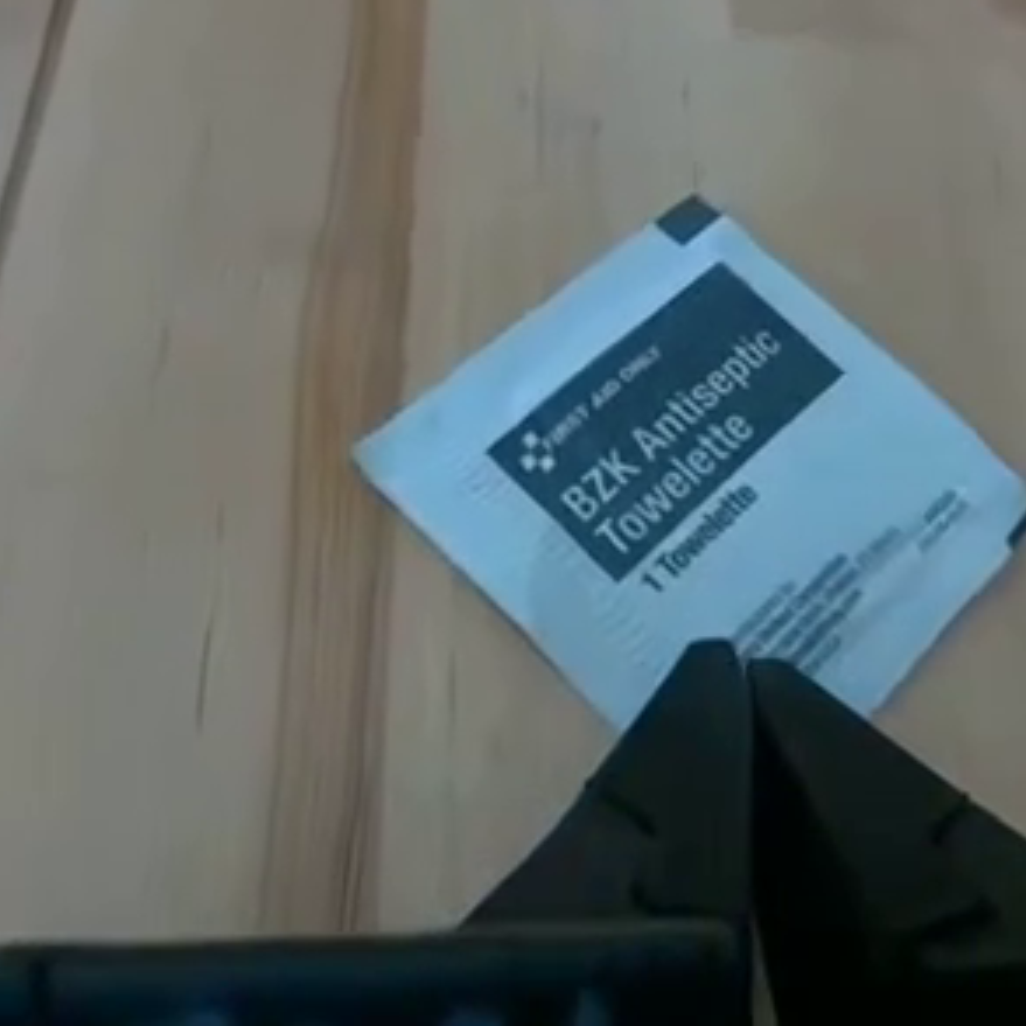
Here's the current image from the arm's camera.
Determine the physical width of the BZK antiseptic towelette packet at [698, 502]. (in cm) Approximately 5.5 cm.
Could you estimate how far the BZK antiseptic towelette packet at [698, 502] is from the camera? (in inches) The camera is 4.6 in from the BZK antiseptic towelette packet at [698, 502].
